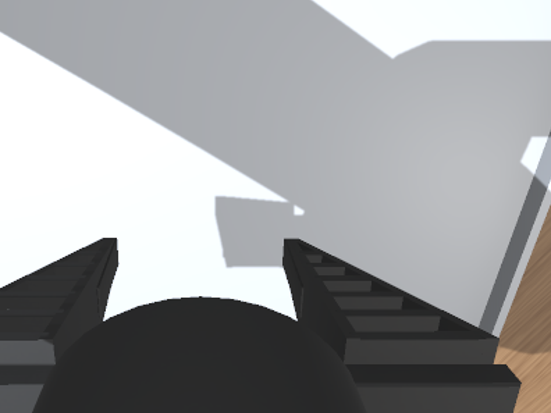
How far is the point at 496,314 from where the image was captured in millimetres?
277

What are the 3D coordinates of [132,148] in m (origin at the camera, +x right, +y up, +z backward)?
(-0.066, 0.027, -0.225)

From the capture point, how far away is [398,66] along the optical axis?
0.227 m

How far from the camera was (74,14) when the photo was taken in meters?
0.199

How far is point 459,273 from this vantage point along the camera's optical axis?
0.903 feet

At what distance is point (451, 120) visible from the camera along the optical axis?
9.48 inches

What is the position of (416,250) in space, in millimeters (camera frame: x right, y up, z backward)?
(70, -22, -267)

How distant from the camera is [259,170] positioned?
9.37 inches

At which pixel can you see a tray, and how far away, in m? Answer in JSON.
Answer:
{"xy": [235, 66], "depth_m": 0.217}

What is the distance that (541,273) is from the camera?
0.286 meters

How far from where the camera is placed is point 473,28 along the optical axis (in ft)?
0.740

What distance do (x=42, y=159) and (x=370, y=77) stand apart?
0.504ft
